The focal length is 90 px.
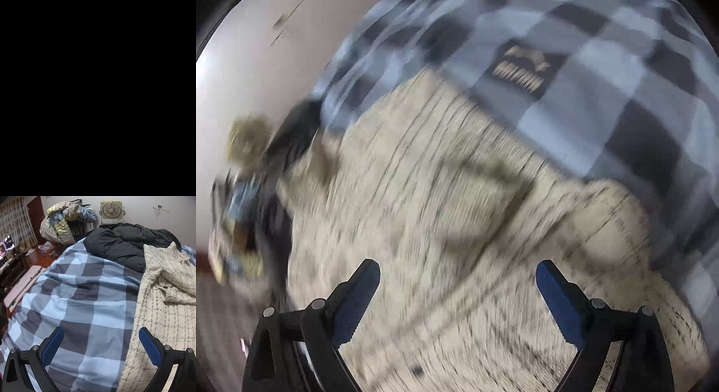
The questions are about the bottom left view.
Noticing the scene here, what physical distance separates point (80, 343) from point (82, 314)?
0.238ft

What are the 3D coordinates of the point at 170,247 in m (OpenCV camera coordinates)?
(0.393, -0.270, 0.351)

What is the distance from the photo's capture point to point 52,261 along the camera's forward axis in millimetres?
1481

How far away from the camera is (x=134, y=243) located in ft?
1.286

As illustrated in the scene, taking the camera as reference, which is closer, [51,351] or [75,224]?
[51,351]

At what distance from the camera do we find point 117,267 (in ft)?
1.073

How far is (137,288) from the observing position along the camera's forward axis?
25.2cm

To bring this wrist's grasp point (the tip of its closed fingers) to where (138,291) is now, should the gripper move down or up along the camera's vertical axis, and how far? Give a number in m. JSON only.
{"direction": "up", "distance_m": 0.052}

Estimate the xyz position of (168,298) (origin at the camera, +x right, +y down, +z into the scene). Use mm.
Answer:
(183, 8, 192)

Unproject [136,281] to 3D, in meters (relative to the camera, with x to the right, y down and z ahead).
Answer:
(0.118, -0.038, 0.266)

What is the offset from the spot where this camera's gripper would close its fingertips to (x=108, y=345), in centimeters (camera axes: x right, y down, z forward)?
(1.7, 6.9, 5.3)

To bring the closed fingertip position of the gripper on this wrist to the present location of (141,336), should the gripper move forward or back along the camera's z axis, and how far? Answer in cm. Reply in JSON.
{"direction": "back", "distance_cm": 3.2}

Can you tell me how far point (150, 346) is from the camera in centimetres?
7.0

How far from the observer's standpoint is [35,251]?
1556 mm

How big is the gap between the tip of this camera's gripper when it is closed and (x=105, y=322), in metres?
0.093

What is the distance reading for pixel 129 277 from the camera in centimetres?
28.1

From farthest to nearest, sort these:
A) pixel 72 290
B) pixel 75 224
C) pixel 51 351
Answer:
1. pixel 75 224
2. pixel 72 290
3. pixel 51 351

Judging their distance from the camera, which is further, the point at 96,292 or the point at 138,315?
the point at 96,292

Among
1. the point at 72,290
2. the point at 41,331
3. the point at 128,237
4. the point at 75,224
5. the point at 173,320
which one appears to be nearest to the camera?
the point at 173,320

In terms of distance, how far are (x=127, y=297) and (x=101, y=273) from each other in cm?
13.6

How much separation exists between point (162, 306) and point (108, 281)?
0.564 ft

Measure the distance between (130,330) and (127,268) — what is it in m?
0.219

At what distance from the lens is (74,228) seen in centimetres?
122.0

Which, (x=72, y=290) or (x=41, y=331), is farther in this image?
(x=72, y=290)

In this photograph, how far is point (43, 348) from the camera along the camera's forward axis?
0.202ft

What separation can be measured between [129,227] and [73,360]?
0.639 m

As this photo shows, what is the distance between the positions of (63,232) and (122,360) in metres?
1.471
